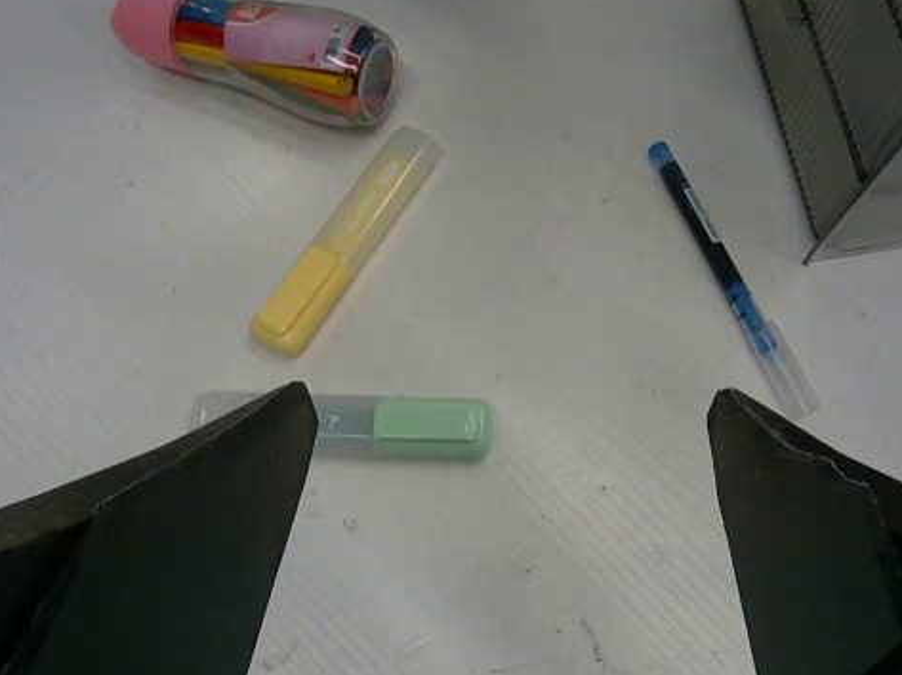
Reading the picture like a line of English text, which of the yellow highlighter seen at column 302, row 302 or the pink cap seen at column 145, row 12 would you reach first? the pink cap
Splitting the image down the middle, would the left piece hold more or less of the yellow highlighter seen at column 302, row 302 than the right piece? more
